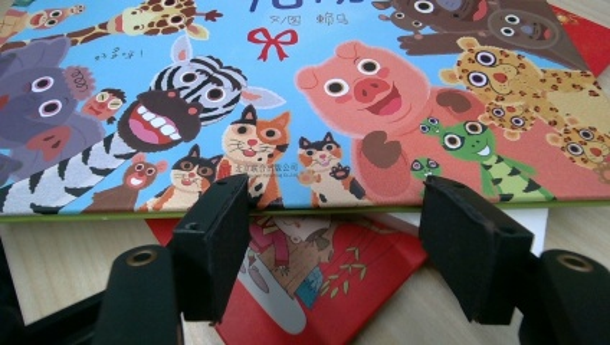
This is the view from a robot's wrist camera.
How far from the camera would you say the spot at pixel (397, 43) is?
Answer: Approximately 12.5 cm.
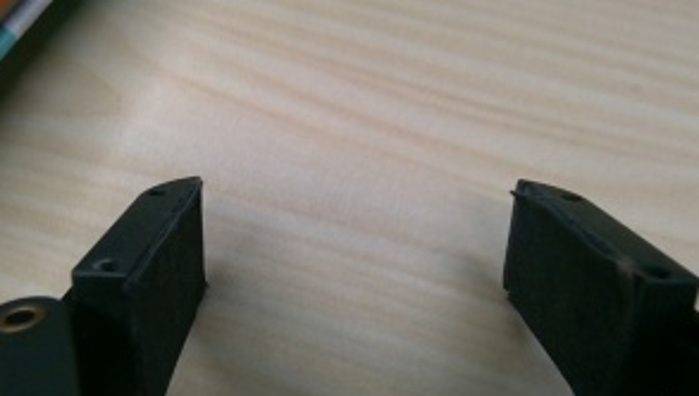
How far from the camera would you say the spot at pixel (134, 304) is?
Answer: Approximately 6.0 cm.
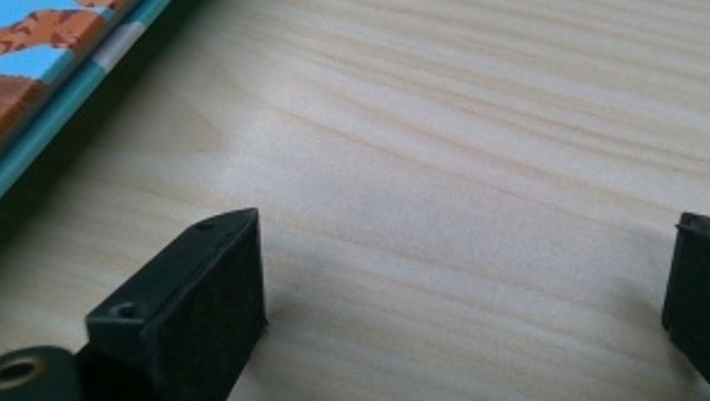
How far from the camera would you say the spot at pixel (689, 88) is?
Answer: Approximately 12.1 cm.
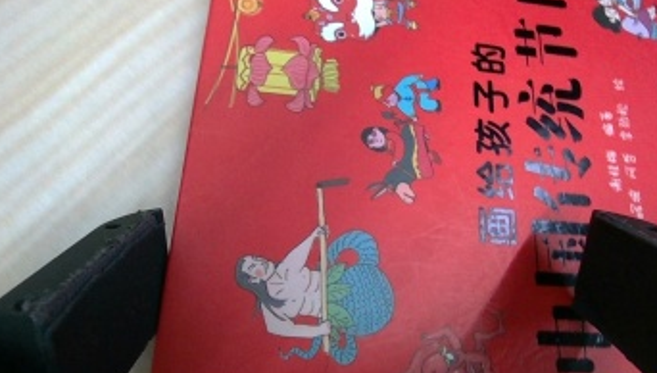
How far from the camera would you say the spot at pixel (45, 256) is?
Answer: Approximately 9.6 cm.
